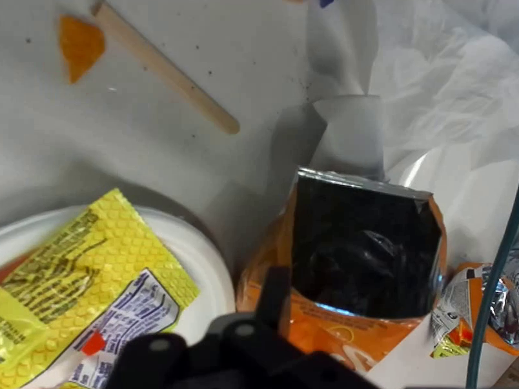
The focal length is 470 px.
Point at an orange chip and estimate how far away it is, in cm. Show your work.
Pixel: (81, 49)
Edges: (61, 50), (105, 39)
Apparent span = √((105 - 61)² + (50 - 39)²) = 45 px
Physical span ≈ 1.5 cm
Distance = focal length · physical span / apparent span = 470 · 1.5 / 45 = 15.7 cm
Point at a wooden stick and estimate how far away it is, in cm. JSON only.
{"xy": [169, 68], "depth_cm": 19.1}
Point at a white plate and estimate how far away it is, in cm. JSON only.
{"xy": [213, 277], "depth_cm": 22.9}
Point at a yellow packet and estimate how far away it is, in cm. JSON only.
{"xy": [66, 284], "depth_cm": 17.7}
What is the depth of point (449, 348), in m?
0.501
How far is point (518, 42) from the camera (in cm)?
30.2
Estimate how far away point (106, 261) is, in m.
0.187
